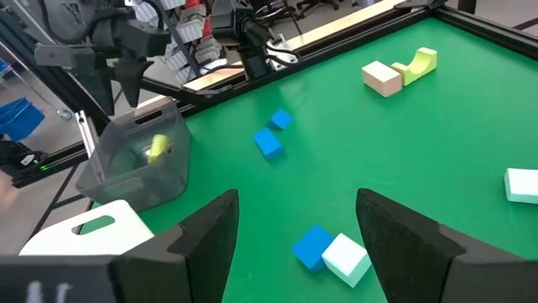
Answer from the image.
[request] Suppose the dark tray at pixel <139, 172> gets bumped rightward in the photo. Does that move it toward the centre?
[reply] Yes
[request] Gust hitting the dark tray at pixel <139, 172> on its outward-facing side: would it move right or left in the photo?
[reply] Right
